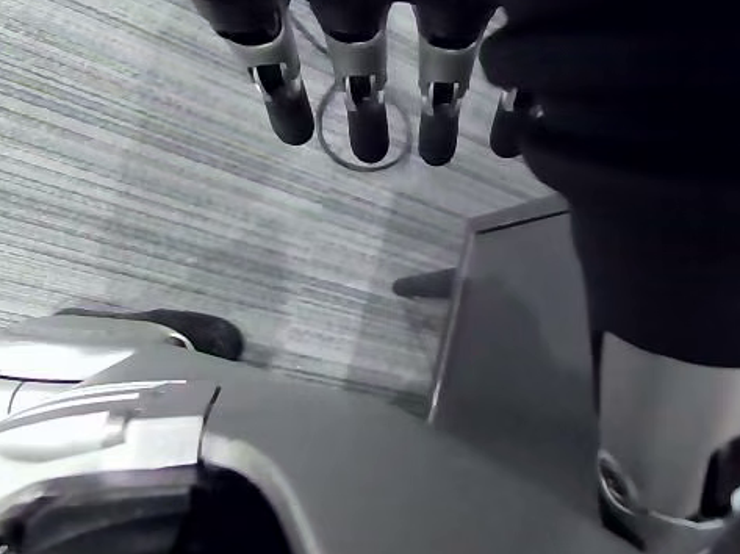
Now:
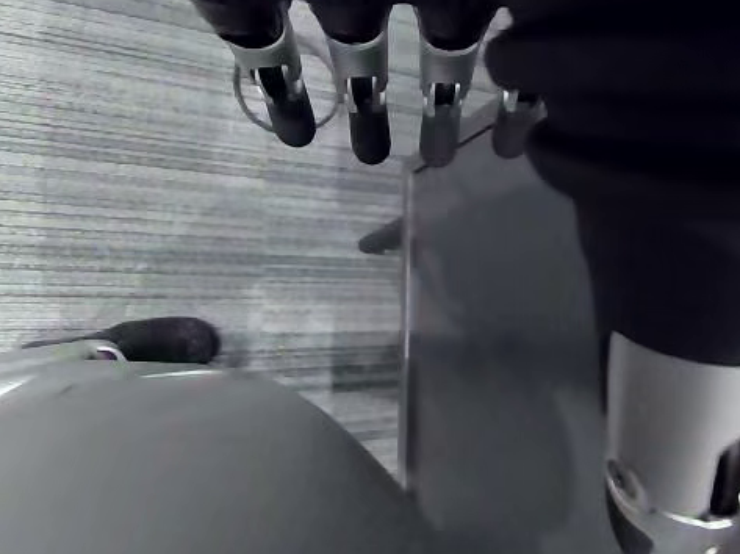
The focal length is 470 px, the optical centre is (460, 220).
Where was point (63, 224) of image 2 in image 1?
[132, 205]
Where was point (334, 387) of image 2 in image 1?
hidden
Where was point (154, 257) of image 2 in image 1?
[204, 254]
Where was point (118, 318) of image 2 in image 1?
[156, 304]
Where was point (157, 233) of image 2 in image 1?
[213, 233]
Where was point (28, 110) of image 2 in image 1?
[130, 96]
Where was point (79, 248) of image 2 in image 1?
[139, 230]
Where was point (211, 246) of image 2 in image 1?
[258, 255]
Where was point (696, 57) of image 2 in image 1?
on the gripper
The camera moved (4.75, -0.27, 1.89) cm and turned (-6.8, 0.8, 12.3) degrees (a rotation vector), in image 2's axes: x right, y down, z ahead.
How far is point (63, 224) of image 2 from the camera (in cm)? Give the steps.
Match in image 1: (132, 205)
Lens distortion: small
Without the rotation = (132, 205) rotated by (6.8, -0.8, -12.3) degrees = (120, 221)
Shift in x = 120 - 63 = 57 px
Pixels from centre = 120 - 460 = -340 px
Depth = (focal length × move right - pixels from centre × move ahead) / shift = (470 × 4.75 - (-340) × 1.89) / 57 = (2232.5 - (-642.6)) / 57 = 2875.1 / 57 = 50.4 cm
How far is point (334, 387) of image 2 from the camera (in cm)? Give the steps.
Match in image 1: hidden, so can't triangulate
Estimated depth ≈ 62.0 cm
